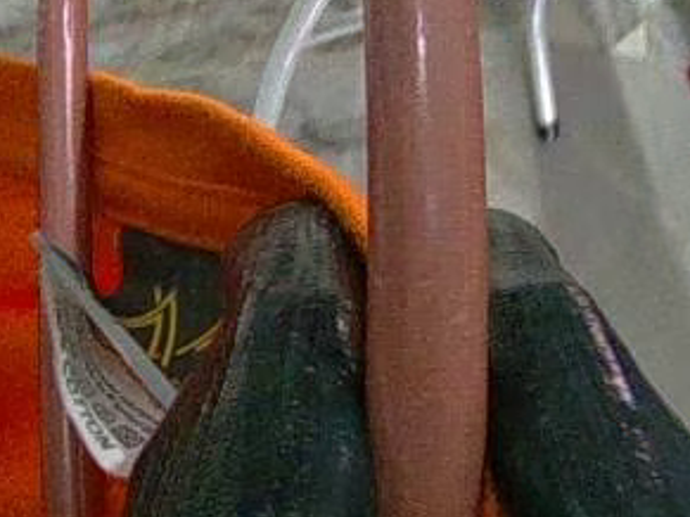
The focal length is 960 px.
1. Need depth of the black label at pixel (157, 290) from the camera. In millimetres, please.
approximately 120 millimetres
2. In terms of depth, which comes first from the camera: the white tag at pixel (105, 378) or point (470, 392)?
point (470, 392)
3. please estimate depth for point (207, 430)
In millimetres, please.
approximately 63 millimetres
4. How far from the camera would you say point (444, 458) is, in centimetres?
approximately 6.4 centimetres
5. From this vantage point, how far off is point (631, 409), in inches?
approximately 2.6 inches
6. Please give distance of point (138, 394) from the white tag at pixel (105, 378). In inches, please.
approximately 0.2 inches
